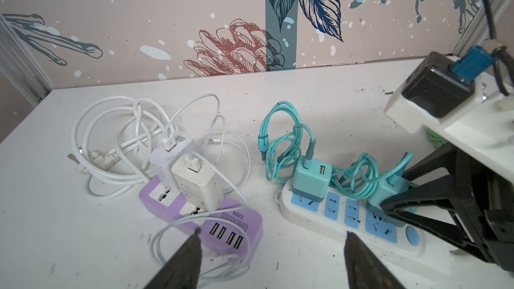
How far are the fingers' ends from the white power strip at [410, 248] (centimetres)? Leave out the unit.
20.9

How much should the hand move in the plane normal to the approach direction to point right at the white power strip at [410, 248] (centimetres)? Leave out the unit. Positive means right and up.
[+15.2, -12.1]

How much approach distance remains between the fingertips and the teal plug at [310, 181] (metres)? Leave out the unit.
0.114

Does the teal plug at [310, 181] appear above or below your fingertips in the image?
above

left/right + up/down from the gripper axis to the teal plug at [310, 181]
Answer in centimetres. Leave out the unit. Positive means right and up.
[+4.5, -6.5]

